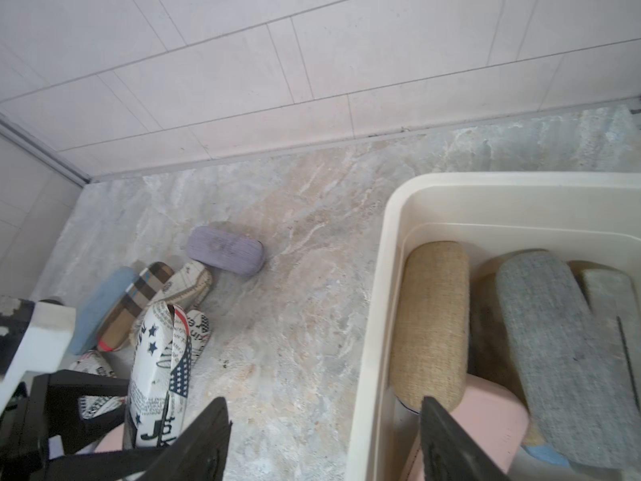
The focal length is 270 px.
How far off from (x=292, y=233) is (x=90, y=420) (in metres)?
0.332

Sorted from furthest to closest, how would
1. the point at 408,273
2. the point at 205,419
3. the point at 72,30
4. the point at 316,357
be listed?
the point at 72,30 → the point at 316,357 → the point at 408,273 → the point at 205,419

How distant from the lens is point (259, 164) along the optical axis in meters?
0.578

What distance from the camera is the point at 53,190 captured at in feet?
2.312

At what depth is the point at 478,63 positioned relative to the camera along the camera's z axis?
0.423 meters

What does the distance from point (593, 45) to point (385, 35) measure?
294mm

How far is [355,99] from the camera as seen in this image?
1.577ft

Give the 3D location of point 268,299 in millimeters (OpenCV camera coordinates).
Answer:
(-84, 90, 432)

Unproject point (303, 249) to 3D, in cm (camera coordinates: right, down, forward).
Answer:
(-2.9, 1.5, 45.6)

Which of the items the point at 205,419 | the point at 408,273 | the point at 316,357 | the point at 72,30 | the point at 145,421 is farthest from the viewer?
the point at 72,30

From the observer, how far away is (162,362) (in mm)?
203

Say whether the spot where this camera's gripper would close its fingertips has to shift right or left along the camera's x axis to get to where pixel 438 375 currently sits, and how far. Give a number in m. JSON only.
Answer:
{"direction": "right", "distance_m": 0.094}

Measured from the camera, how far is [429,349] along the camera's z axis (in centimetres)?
22.3

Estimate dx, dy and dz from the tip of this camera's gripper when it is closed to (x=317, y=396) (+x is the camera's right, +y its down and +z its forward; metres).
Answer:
(-0.005, 0.137, 0.255)

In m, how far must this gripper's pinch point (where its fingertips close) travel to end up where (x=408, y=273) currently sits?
0.204

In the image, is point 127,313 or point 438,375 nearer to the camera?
point 438,375

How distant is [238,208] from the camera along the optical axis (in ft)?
1.766

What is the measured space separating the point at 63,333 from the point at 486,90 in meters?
0.596

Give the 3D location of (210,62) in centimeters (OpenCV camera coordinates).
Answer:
(-17.4, -26.1, 44.0)

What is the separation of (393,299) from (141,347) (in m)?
0.209

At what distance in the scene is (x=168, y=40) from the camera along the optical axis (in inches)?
16.39

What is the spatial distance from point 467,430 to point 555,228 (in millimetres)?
186

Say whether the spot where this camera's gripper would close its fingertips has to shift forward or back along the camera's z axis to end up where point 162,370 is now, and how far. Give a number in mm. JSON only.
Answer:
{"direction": "forward", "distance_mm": 110}

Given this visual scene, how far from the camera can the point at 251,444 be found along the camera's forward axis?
0.342 metres

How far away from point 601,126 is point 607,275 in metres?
0.308

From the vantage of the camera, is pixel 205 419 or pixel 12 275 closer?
pixel 205 419

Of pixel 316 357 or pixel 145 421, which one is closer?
pixel 145 421
